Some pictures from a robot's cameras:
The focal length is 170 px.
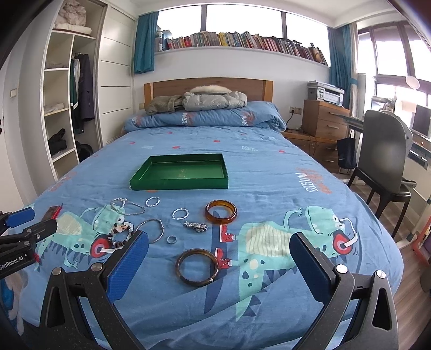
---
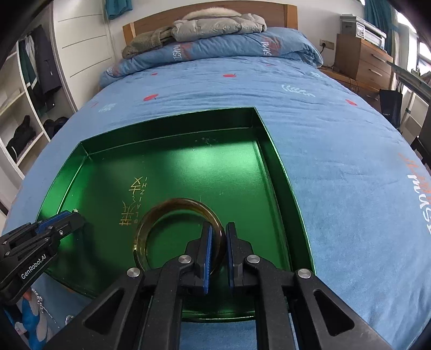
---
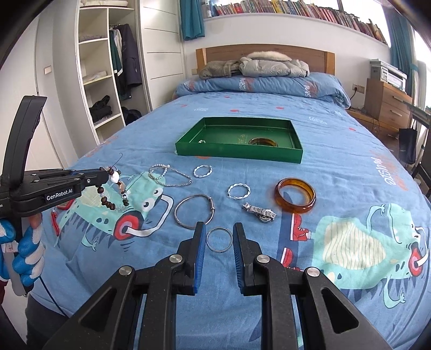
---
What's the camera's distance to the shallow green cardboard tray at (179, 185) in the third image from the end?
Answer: around 0.46 m
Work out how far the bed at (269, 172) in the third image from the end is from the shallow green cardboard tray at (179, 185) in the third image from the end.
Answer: around 0.33 m
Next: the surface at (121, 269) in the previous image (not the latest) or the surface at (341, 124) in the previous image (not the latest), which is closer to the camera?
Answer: the surface at (121, 269) in the previous image (not the latest)
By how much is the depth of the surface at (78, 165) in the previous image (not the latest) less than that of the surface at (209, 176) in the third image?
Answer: 0.12 m
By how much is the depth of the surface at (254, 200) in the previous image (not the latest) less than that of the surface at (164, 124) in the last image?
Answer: 0.51 m
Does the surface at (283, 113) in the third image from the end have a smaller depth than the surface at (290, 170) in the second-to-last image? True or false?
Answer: false
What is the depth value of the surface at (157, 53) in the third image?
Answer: around 1.23 m
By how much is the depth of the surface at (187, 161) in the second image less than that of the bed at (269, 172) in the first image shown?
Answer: 0.40 m
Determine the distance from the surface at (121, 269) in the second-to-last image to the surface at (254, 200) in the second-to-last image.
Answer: around 0.13 m
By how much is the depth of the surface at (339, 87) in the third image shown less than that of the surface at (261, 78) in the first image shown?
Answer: 0.72 m
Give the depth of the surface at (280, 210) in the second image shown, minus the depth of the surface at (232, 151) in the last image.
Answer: -0.23 m
